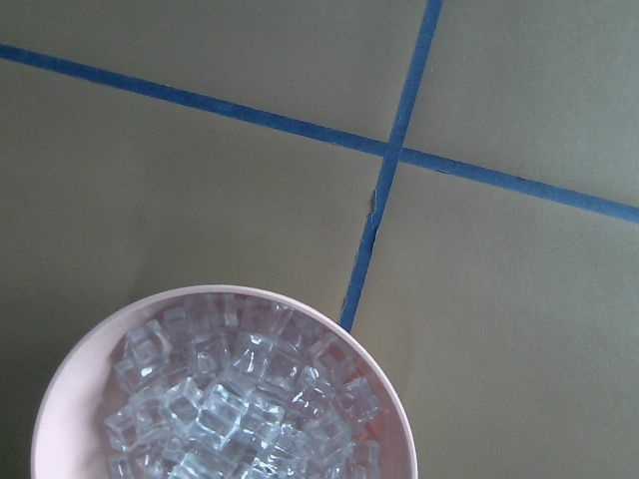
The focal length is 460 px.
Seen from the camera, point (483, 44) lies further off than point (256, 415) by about 0.041 m.
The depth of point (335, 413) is 0.276 m.
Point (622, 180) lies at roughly 0.314 m from the camera.
